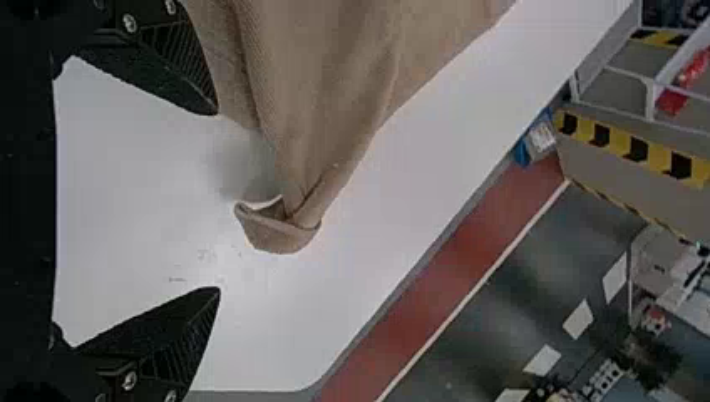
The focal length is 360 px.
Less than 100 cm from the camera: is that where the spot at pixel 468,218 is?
No.

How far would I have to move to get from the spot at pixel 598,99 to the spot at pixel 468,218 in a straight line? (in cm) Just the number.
98

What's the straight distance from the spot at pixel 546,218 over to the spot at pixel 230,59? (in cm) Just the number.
318

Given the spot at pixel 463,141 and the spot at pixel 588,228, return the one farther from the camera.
spot at pixel 588,228

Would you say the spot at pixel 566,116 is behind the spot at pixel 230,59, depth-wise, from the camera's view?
Yes.

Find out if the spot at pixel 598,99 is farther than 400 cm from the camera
No.

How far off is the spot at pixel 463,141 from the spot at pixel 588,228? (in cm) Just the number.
404

